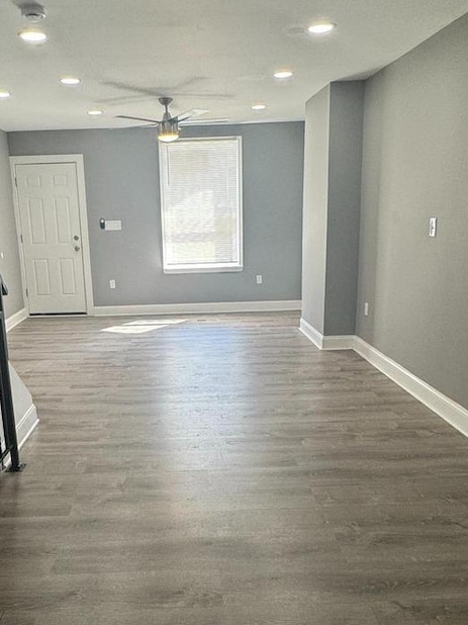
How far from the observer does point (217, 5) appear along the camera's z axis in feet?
10.4

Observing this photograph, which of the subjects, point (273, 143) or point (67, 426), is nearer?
point (67, 426)

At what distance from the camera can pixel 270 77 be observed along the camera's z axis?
195 inches

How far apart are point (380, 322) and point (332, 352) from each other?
75cm

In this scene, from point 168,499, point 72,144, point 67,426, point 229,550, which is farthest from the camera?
point 72,144

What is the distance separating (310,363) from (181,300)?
3.01 metres

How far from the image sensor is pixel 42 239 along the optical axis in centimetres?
747

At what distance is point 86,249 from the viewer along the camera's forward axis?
755cm

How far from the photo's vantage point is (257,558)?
2.23 metres

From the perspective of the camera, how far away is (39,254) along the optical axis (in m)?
7.51

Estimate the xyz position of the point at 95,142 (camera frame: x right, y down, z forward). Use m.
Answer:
(-1.93, -2.28, 7.34)

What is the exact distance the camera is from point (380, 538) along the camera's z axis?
240 centimetres

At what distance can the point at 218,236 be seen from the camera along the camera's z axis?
7744 mm

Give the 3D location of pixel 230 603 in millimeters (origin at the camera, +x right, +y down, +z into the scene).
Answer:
(-20, 1096, 1959)

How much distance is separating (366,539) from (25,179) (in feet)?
21.9

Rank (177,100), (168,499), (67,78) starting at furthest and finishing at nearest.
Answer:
1. (177,100)
2. (67,78)
3. (168,499)

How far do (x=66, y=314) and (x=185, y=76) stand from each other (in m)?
4.16

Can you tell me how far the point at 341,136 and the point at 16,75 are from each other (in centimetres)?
299

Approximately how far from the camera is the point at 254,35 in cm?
374

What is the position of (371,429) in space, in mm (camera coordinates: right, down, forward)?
(902, 805, 3683)

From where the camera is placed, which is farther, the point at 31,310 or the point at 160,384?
the point at 31,310

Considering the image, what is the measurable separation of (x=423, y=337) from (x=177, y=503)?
2.48 metres
